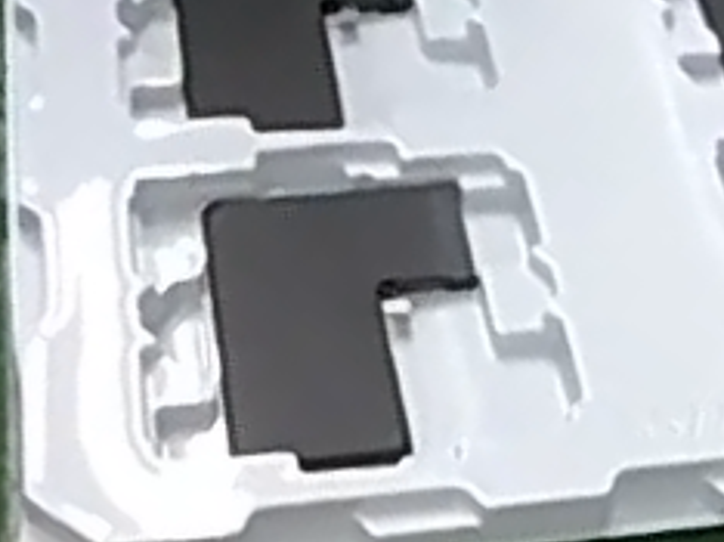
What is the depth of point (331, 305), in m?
0.39
